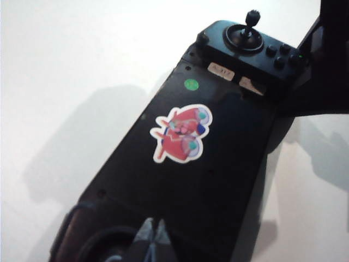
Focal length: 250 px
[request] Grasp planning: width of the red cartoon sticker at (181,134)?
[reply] 1.4 inches
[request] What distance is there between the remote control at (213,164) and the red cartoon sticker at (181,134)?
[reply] 1.0 inches
